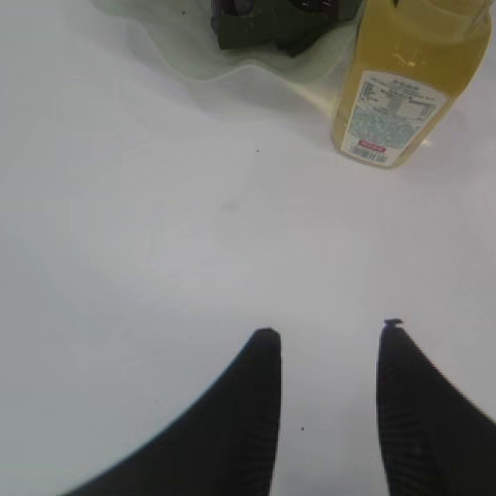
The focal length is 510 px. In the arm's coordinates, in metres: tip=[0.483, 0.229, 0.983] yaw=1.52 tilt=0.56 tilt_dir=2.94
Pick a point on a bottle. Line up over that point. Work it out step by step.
Bottle: at (420, 51)
Going straight down, the gripper lands at: (292, 339)
Offset right in the image ~ 0.048 m
Offset up in the image ~ 0.129 m
Image right, in the arm's axes = (cos(yaw), sin(yaw)) = (cos(1.52), sin(1.52)) = (0.051, 0.999)
Image up, in the arm's axes = (-sin(yaw), cos(yaw)) = (-0.999, 0.051)
Move = offset right * image right + offset up * image up = 0.048 * (0.051, 0.999) + 0.129 * (-0.999, 0.051) = (-0.126, 0.055) m
Goal = tip + move = (0.483, 0.229) + (-0.126, 0.055) = (0.357, 0.284) m
Distance to move = sqrt((-0.126)**2 + 0.055**2) = 0.137 m
Lined up already (within 0.02 m)? 0.137 >= 0.02, so no
